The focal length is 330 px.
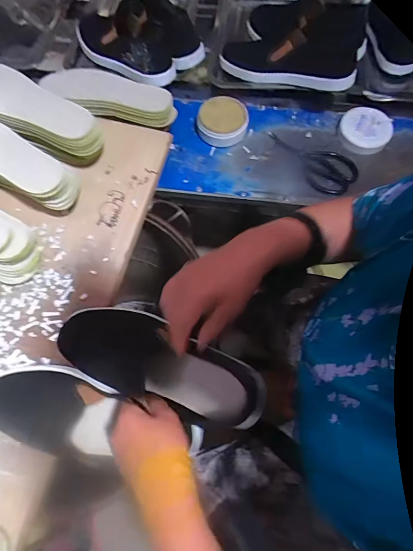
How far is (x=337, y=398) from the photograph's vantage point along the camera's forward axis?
0.321 metres

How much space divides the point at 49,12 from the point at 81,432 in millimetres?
1168

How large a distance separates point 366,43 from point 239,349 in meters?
0.628

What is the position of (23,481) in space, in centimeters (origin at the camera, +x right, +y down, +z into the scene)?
(-23.3, 26.2, 42.1)

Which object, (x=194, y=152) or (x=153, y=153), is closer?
(x=153, y=153)

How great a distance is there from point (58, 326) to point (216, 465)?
1.080ft

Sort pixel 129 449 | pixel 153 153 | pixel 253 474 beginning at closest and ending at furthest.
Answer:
pixel 129 449 → pixel 253 474 → pixel 153 153

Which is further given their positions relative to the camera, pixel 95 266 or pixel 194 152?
pixel 194 152

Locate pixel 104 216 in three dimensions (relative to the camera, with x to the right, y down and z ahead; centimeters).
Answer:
(-17.7, -10.3, 57.3)

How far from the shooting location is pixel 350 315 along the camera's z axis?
34.2cm

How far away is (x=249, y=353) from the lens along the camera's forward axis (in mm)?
588

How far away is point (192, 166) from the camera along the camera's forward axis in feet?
2.229

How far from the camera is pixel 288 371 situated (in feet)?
1.865

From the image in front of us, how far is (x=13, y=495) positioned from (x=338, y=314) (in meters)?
0.456

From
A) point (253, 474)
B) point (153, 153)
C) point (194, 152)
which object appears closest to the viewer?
point (253, 474)

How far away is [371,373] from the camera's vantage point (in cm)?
29.8

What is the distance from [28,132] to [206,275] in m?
0.438

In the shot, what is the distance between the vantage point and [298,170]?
66.5 cm

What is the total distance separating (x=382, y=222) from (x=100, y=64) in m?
0.687

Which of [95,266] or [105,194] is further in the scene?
[105,194]

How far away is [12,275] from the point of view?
508 millimetres

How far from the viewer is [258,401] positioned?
1.247 feet

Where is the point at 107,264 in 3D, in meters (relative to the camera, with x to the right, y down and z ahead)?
(-0.160, -0.017, 0.535)
